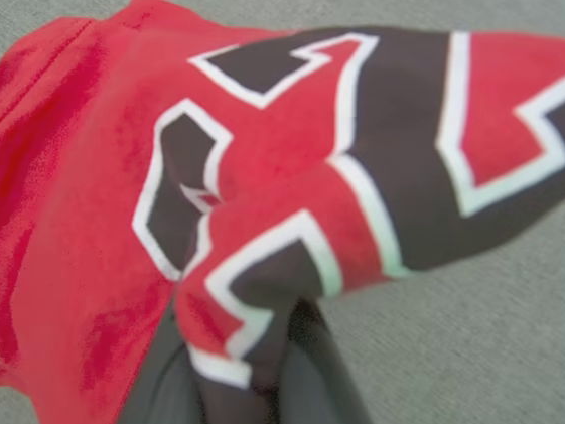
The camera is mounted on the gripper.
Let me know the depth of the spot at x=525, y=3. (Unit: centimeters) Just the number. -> 28.5
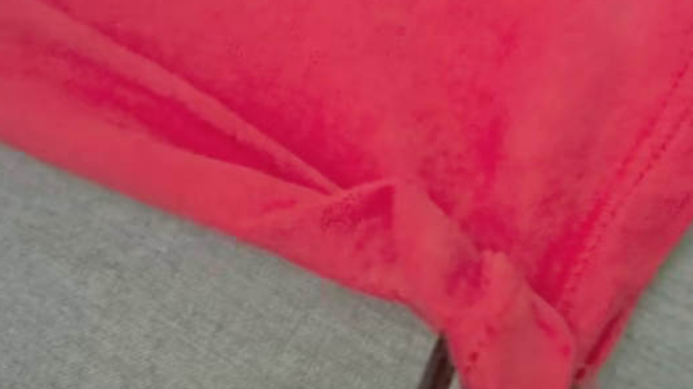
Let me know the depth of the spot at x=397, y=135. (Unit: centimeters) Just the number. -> 13.9
